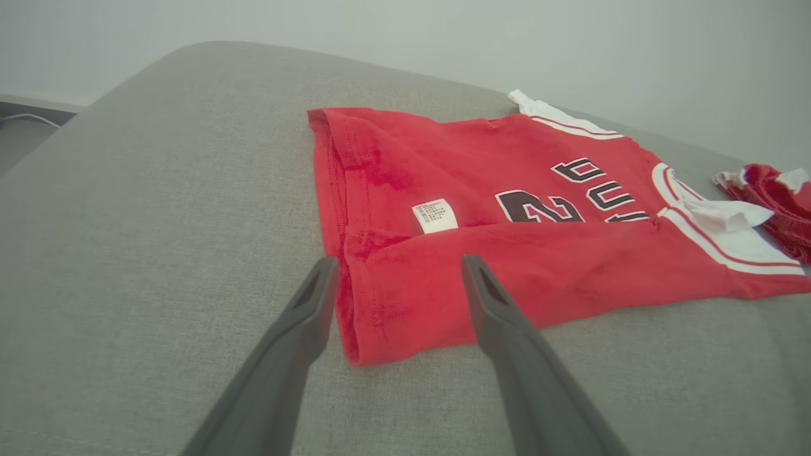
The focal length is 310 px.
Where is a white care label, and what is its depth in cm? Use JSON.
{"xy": [434, 214], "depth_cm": 22.9}
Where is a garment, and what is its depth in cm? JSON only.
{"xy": [623, 242], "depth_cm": 23.6}
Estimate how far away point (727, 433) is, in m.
0.21
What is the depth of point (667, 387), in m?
0.22
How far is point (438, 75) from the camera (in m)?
0.64
